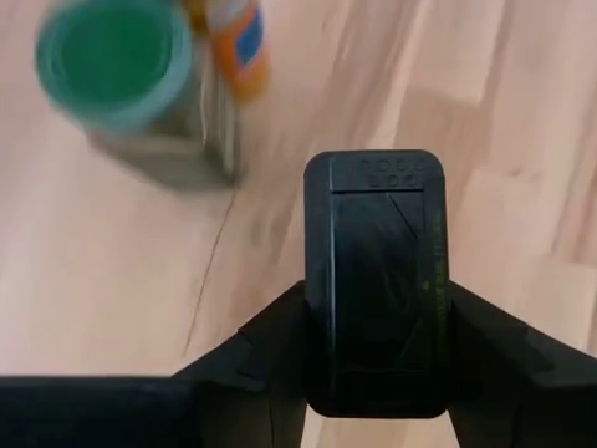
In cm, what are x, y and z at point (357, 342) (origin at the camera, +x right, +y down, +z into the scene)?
(1.2, 2.4, 8.2)

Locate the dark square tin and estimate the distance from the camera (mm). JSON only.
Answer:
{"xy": [377, 260], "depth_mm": 84}

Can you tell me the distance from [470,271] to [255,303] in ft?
0.39

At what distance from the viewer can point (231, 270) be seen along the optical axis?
0.22 m

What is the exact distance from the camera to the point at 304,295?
9.1cm

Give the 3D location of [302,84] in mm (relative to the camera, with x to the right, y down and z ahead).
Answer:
(3, -79, 229)

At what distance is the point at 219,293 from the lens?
0.715 feet

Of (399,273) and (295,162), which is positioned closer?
(399,273)

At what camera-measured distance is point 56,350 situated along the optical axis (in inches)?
8.51

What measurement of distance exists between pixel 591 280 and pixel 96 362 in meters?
0.27

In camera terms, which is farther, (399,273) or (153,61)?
(153,61)

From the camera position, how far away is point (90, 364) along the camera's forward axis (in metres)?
0.21

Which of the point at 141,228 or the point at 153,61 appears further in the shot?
the point at 141,228

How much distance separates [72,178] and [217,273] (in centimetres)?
9.3

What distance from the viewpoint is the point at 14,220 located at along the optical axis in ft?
0.73

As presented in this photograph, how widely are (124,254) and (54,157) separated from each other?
6.6 cm

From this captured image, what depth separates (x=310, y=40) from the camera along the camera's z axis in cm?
23.2

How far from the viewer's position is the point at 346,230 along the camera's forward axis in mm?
86
